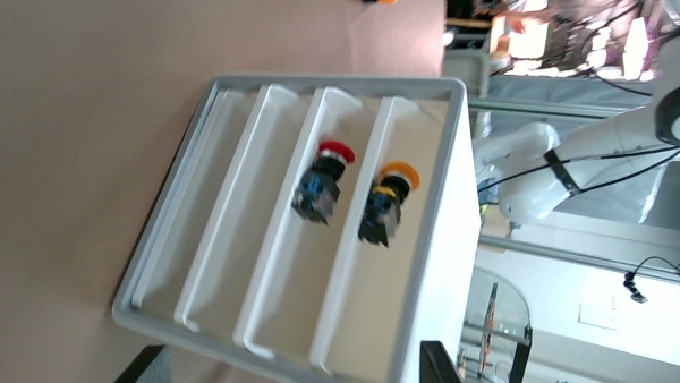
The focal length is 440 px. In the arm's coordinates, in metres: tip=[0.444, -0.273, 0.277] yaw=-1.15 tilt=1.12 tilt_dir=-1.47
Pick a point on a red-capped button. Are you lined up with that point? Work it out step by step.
Red-capped button: pixel (324, 177)
Going straight down, the gripper lands: left of the picture
Error right in the picture ~ 0.242 m
Error up in the picture ~ -0.025 m
Picture right, in the arm's axes = (cos(yaw), sin(yaw)) = (cos(-1.15), sin(-1.15)) = (0.408, -0.913)
Picture up, in the arm's axes = (-sin(yaw), cos(yaw)) = (0.913, 0.408)
Move = error right * picture right + error up * picture up = 0.242 * (0.408, -0.913) + (-0.025) * (0.913, 0.408) = (0.076, -0.231) m
Target = tip + move = (0.444, -0.273) + (0.076, -0.231) = (0.520, -0.504) m
Length of the move = sqrt(0.076**2 + (-0.231)**2) = 0.243 m
Lined up (within 0.02 m)? 0.243 >= 0.02, so no
